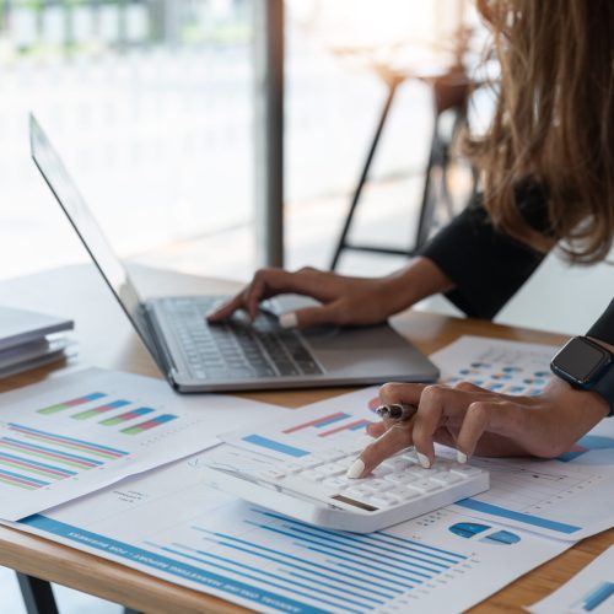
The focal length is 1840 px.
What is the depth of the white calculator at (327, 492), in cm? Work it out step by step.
Endpoints: (204, 473), (490, 482)
Actual size ≈ 19.0 cm
Apparent size = √((490 - 204)² + (482 - 473)²) = 286 px
Distance from the camera = focal length · actual size / apparent size = 1840 · 19.0 / 286 = 122.2 cm
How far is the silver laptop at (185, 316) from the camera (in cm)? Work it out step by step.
Endpoints: (28, 132), (439, 376)
Actual size ≈ 40.5 cm
Apparent size = √((439 - 28)² + (376 - 132)²) = 478 px
Distance from the camera = focal length · actual size / apparent size = 1840 · 40.5 / 478 = 155.9 cm
